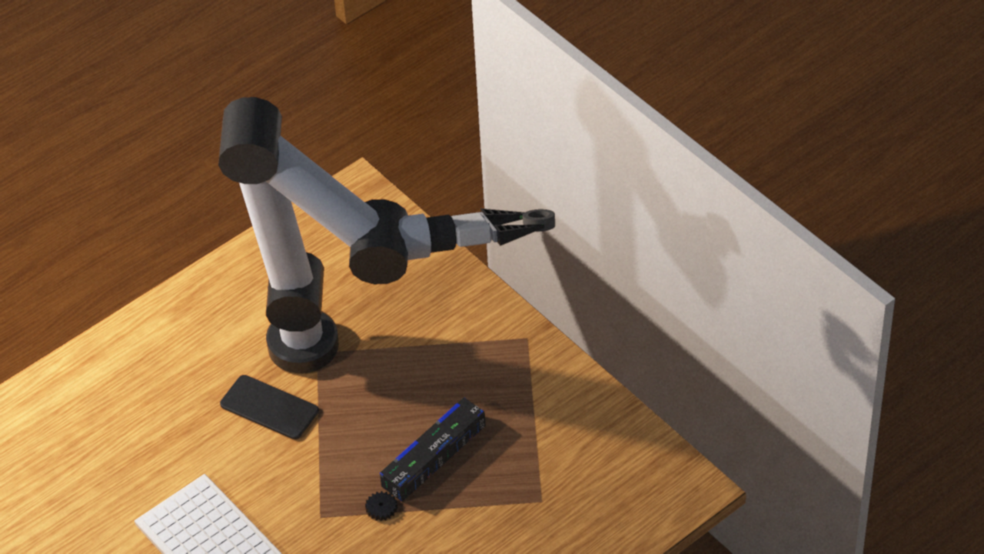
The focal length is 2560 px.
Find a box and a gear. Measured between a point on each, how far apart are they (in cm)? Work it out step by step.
Box: pixel (432, 449), depth: about 384.5 cm
Gear: pixel (381, 505), depth: about 382.6 cm
Offset in the image plane: about 11.2 cm
Depth offset = 384.5 - 382.6 = 1.9 cm
Straight-line distance = sqrt(offset in the image plane^2 + depth offset^2) = sqrt(11.2^2 + 1.9^2) = 11.4 cm
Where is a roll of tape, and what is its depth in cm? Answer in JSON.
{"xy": [540, 218], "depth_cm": 377.7}
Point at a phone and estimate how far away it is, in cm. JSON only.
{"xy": [269, 406], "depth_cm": 394.7}
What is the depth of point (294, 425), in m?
3.921
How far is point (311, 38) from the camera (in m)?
5.496
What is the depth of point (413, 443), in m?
3.853
